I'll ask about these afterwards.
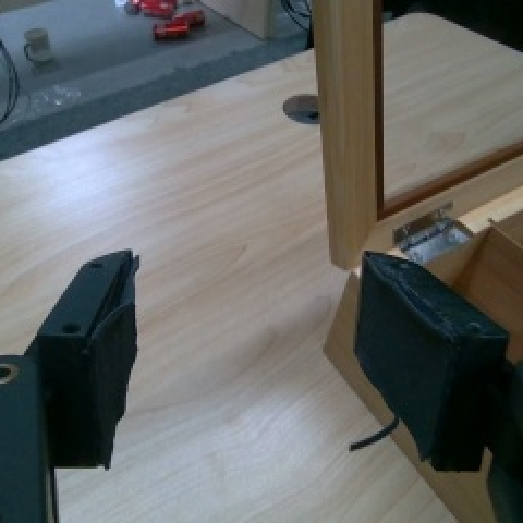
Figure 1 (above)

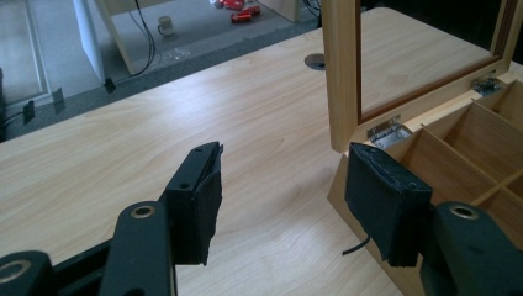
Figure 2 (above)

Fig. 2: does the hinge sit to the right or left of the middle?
right
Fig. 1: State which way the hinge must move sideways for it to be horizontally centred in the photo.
left
